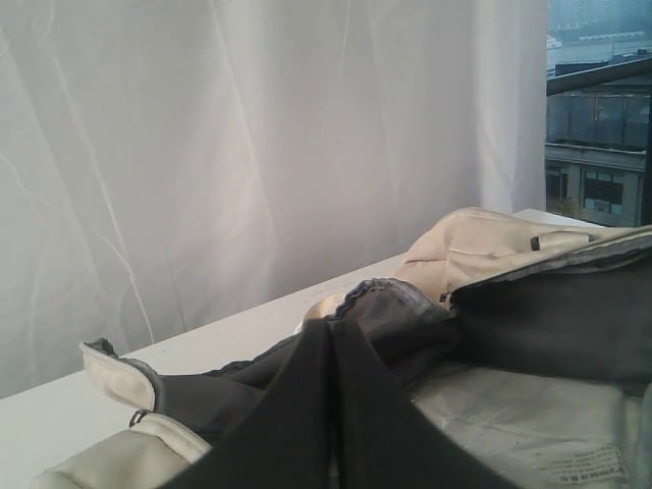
Q1. How much larger is the depth of the point at (x=316, y=299) than that of the point at (x=24, y=83) (inches)? Return JSON.
A1. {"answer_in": 6.6}

Q2. Which is closest to the camera between the point at (x=445, y=157) and the point at (x=446, y=350)? Return JSON.
A2. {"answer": "point at (x=446, y=350)"}

Q3. What distance is there between the point at (x=490, y=465) and the point at (x=574, y=293) (inches)? Return JSON.
A3. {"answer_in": 6.4}

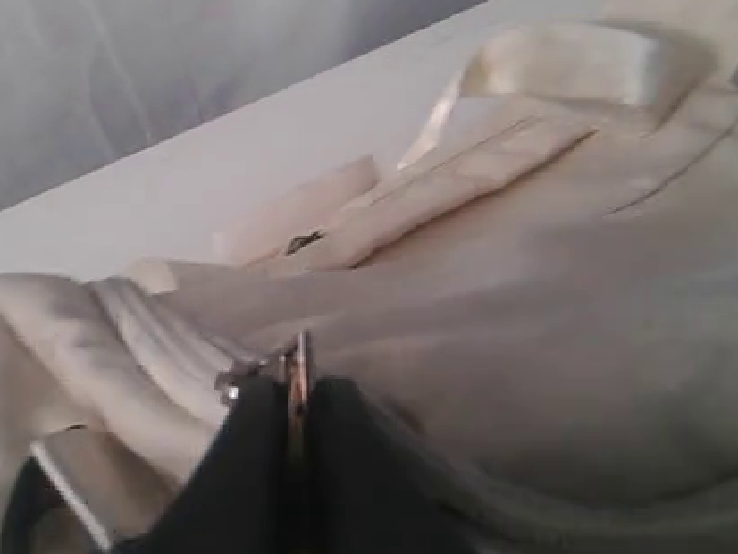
Q4. Which is closest to the camera between the point at (x=406, y=488) and the point at (x=43, y=31)? Return JSON.
A4. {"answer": "point at (x=406, y=488)"}

Q5. What distance is there between the point at (x=406, y=488) and the point at (x=186, y=538) (inches)? Return JSON.
A5. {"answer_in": 0.9}

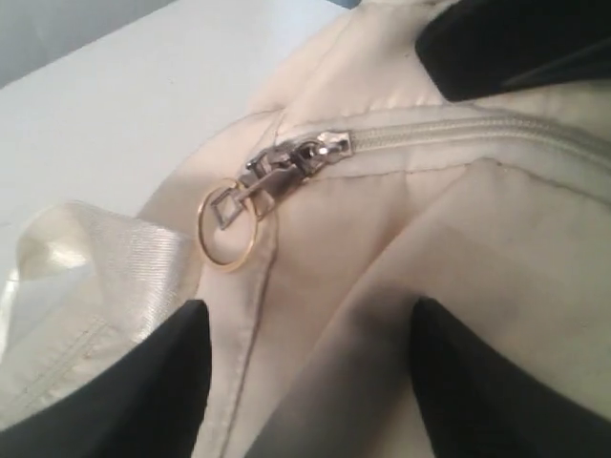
Q6. Which is closest to the camera between the point at (x=201, y=414) and the point at (x=170, y=373)? Return JSON.
A6. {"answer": "point at (x=170, y=373)"}

Q7. What distance is there between the point at (x=90, y=396) and the point at (x=170, y=373) (inches)? Return JSON.
A7. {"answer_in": 0.7}

